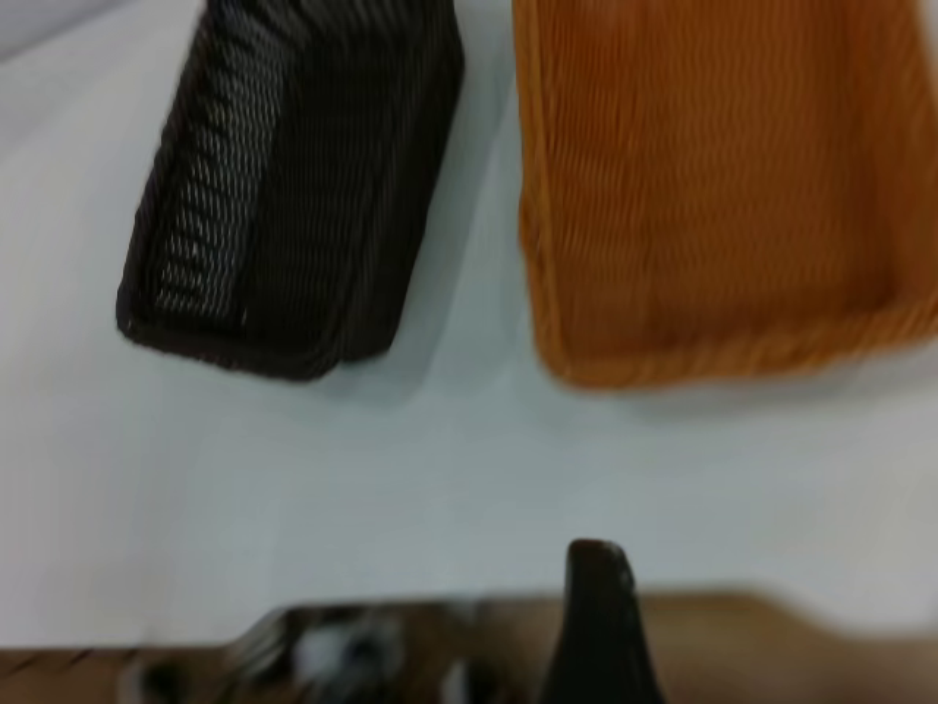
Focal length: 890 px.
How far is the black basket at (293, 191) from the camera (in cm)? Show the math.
Physical size ≈ 19.2 cm
Opposite edges: (161, 138), (428, 208)
Apparent size = √((428 − 161)² + (208 − 138)²) = 276 px
Distance from the camera = focal length × physical size ÷ apparent size = 890 × 19.2 ÷ 276 = 61.9 cm
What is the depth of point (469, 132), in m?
0.60
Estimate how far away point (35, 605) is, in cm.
72.7
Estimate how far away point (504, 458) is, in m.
0.54
